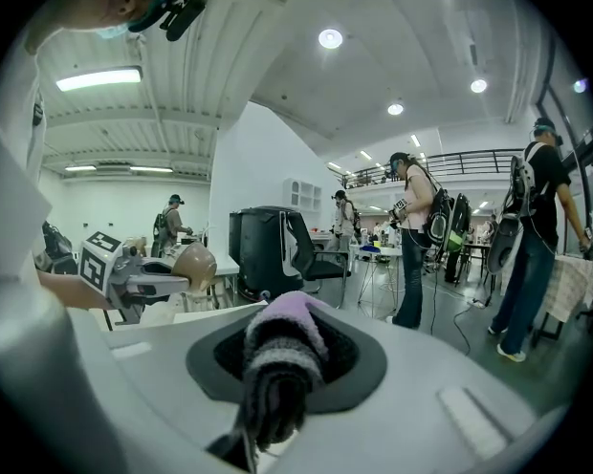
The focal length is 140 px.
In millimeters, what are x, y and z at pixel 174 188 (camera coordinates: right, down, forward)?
(-3763, -1492, 3521)

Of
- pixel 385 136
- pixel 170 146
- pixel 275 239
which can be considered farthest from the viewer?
pixel 385 136

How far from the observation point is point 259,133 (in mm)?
2552

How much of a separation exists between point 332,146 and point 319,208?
5369 mm

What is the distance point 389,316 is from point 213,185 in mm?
2426

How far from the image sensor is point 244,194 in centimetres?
248.3

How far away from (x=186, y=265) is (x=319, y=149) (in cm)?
881.9

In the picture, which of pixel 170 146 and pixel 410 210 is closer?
pixel 410 210

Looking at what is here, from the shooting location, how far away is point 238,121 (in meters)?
1.614

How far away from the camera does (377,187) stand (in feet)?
17.143

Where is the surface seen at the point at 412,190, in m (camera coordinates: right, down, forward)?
(0.913, -0.357, 0.941)

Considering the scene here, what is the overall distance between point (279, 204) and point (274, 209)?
142.9 cm

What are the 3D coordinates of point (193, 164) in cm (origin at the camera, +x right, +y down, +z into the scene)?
(-280.1, -198.1, 318.7)

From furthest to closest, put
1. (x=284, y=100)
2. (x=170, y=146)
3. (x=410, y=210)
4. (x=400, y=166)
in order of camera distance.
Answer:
(x=284, y=100) > (x=170, y=146) > (x=400, y=166) > (x=410, y=210)

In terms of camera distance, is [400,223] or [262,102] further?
[262,102]

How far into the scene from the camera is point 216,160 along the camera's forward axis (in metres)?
1.565

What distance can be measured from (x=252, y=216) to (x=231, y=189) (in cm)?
55.6

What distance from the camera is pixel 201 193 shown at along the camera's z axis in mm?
4014

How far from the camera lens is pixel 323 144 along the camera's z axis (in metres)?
7.111

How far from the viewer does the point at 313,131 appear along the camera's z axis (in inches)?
243.56

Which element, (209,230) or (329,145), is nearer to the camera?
(209,230)

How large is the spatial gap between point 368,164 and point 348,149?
200.0 cm

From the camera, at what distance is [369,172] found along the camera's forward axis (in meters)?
6.120
